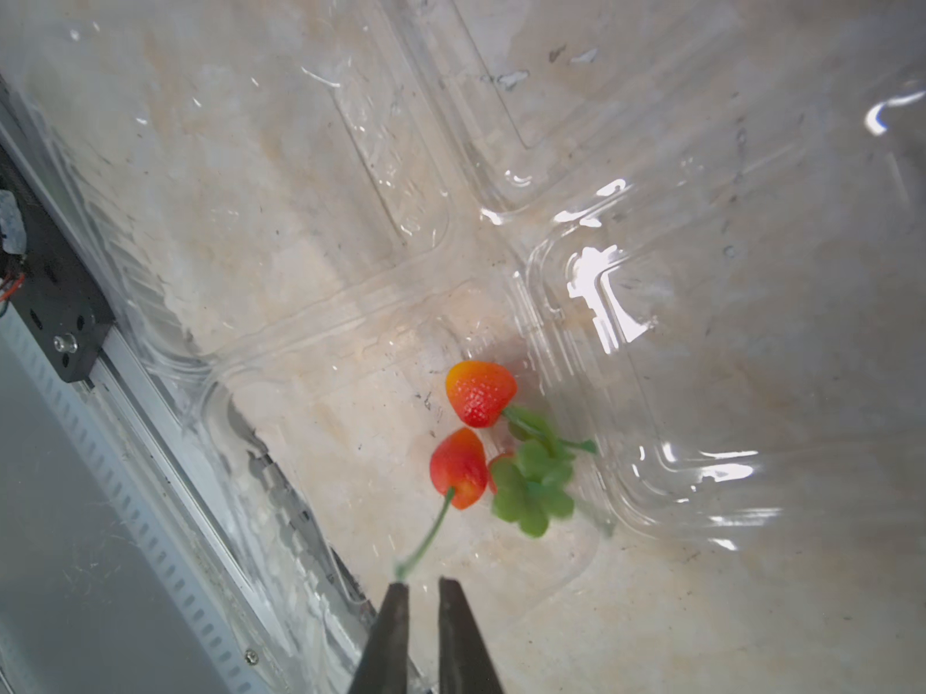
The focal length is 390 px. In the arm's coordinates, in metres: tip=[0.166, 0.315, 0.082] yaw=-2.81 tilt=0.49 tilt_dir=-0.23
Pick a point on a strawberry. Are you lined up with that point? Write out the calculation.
Strawberry: at (481, 384)
Going straight down, the gripper lands at: (485, 485)
Error right in the image ~ -0.003 m
Error up in the image ~ 0.035 m
Image right, in the arm's axes = (cos(yaw), sin(yaw)) = (cos(-2.81), sin(-2.81)) = (-0.946, -0.326)
Image up, in the arm's axes = (-sin(yaw), cos(yaw)) = (0.326, -0.946)
Move = error right * image right + error up * image up = -0.003 * (-0.946, -0.326) + 0.035 * (0.326, -0.946) = (0.014, -0.032) m
Goal = tip + move = (0.166, 0.315) + (0.014, -0.032) = (0.180, 0.283) m
Distance to move = sqrt(0.014**2 + (-0.032)**2) = 0.035 m
Lined up (within 0.02 m)? 0.035 >= 0.02, so no
